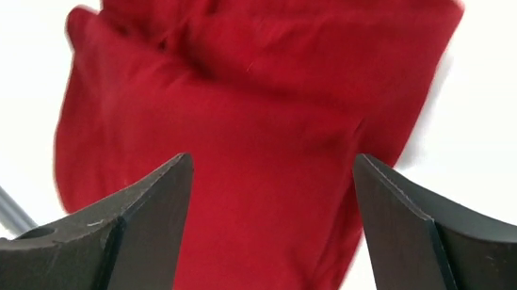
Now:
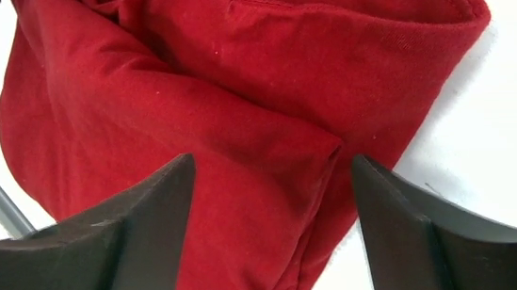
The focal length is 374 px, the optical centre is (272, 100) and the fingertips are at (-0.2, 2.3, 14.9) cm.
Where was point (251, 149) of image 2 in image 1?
[288, 141]
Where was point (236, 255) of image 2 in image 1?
[280, 241]
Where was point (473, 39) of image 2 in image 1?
[454, 25]
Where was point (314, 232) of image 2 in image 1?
[348, 206]
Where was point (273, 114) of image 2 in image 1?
[304, 106]
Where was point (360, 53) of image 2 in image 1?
[369, 46]
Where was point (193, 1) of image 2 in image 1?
[228, 26]
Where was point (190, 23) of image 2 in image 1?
[227, 43]
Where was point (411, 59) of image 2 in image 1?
[410, 44]
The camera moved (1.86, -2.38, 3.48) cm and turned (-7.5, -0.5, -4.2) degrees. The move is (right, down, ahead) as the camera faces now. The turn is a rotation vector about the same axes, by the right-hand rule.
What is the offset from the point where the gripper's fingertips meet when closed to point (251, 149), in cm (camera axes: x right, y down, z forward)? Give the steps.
In image 1: (288, 141)
Lens distortion: small
With the camera's turn undone = (288, 141) rotated by (7.5, 0.5, 4.2) degrees = (290, 93)
Shift in y = 93 - 149 = -56 px
Pixels from centre = 93 - 100 = -7 px
Depth = (focal length * move down - pixels from centre * move ahead) / shift = (374 * (-2.38) - (-7) * 3.48) / (-56) = (-890.12 - (-24.36)) / (-56) = -865.76 / (-56) = 15.5 cm
Right of the camera = (x - centre x) * depth / focal length = (251 - 272) * 15.5 / 374 = -0.9 cm
Down from the camera = (y - centre y) * depth / focal length = (149 - 100) * 15.5 / 374 = 2.0 cm
From the fingertips = (right, down, depth) - fingertips = (-0.9, 2.0, 15.5) - (-0.2, 2.3, 14.9) = (-0.7, -0.3, 0.6) cm
Between the fingers? maybe
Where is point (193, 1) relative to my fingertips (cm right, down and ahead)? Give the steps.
In image 1: (228, 26)
Lens distortion: small
With the camera's turn undone = (228, 26) rotated by (7.5, 0.5, 4.2) degrees = (237, -29)
Shift in x = 237 - 193 = 44 px
Pixels from centre = 237 - 272 = -35 px
Depth = (focal length * move right - pixels from centre * move ahead) / shift = (374 * 1.86 - (-35) * 3.48) / 44 = (695.64 - (-121.8)) / 44 = 817.44 / 44 = 18.6 cm
Right of the camera = (x - centre x) * depth / focal length = (193 - 272) * 18.6 / 374 = -3.9 cm
Down from the camera = (y - centre y) * depth / focal length = (1 - 100) * 18.6 / 374 = -4.9 cm
From the fingertips = (right, down, depth) - fingertips = (-3.9, -4.9, 18.6) - (-0.2, 2.3, 14.9) = (-3.7, -7.2, 3.7) cm
Between the fingers? no
